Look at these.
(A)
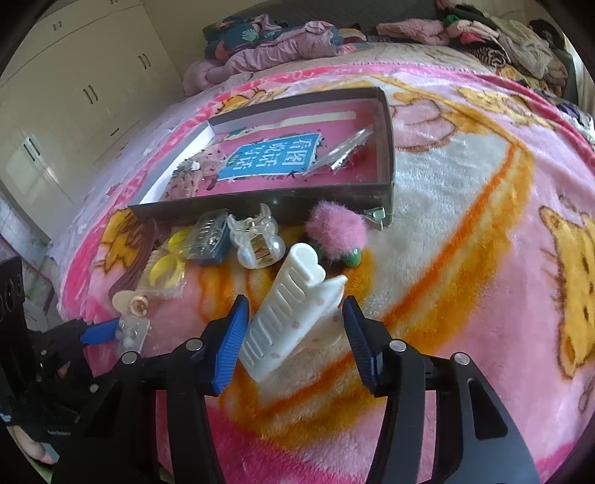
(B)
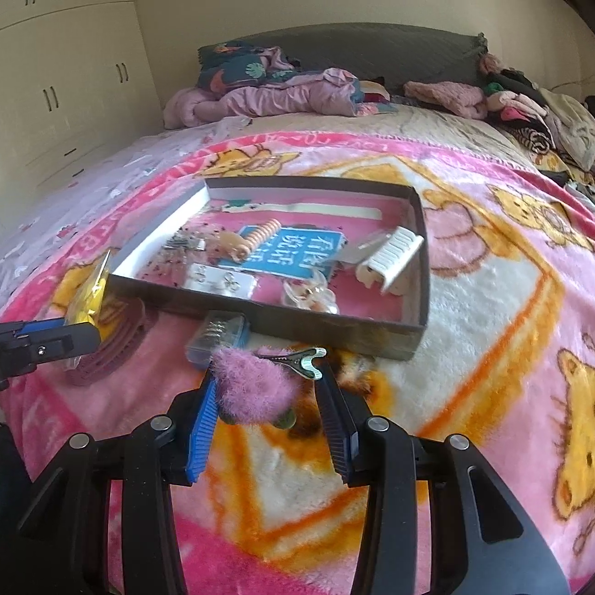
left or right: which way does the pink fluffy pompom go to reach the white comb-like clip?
right

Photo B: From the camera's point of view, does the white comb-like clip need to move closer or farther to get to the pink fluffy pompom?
closer

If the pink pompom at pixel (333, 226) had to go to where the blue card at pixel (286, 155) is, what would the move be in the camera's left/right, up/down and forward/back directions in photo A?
left 3.3 cm, up 8.9 cm, forward 11.0 cm

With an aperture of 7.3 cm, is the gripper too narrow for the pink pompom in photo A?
no

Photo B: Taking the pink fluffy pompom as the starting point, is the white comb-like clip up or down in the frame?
up

